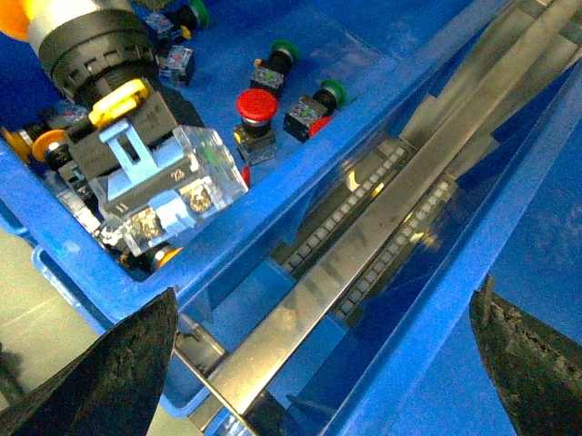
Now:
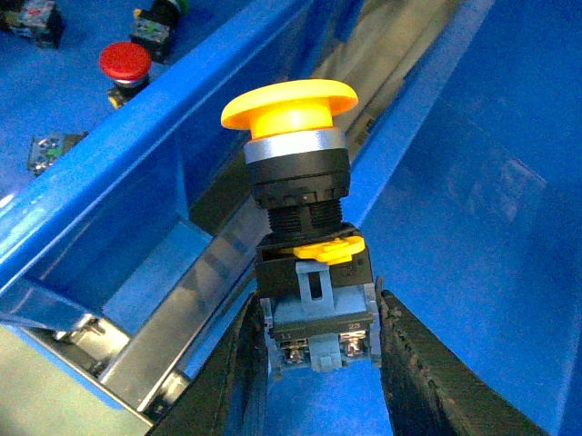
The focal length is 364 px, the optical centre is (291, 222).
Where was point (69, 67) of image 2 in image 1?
[196, 103]
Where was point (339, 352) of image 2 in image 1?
moved
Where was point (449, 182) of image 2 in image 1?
[532, 237]
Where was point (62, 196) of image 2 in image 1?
[251, 219]
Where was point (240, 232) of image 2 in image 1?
[336, 263]
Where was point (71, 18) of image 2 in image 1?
[199, 63]
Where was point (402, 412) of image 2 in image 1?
on the gripper
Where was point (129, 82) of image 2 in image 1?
[257, 122]
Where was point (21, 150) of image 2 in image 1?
hidden
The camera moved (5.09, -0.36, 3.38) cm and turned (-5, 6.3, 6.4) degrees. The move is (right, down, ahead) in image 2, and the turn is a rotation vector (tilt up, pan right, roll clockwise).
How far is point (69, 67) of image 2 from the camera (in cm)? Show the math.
In image 1: (196, 103)
Lens distortion: small
Without the rotation = (196, 103) rotated by (5, -6.3, -6.4) degrees = (132, 76)
Parallax in x = 132 - 69 = 63 px
Pixels from centre = 132 - 291 = -159 px
Depth = (focal length × move right - pixels from centre × move ahead) / parallax = (364 × 5.09 - (-159) × 3.38) / 63 = (1852.76 - (-537.42)) / 63 = 2390.18 / 63 = 37.9 cm
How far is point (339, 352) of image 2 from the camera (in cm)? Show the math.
In image 1: it moved, so can't triangulate
Depth by eye ≈ 9.3 cm
